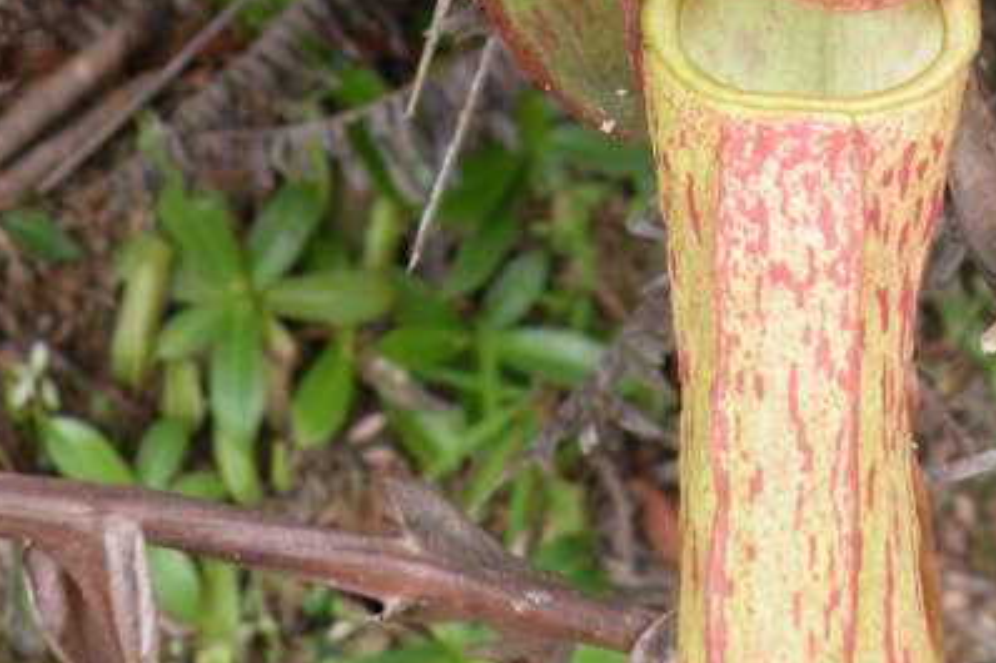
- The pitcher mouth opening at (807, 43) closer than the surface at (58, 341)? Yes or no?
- yes
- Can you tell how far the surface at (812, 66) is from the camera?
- That's 34.2 cm.
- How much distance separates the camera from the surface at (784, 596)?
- The camera is 31.8 cm from the surface at (784, 596).
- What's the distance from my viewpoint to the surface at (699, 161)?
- 32.2 cm from the camera.
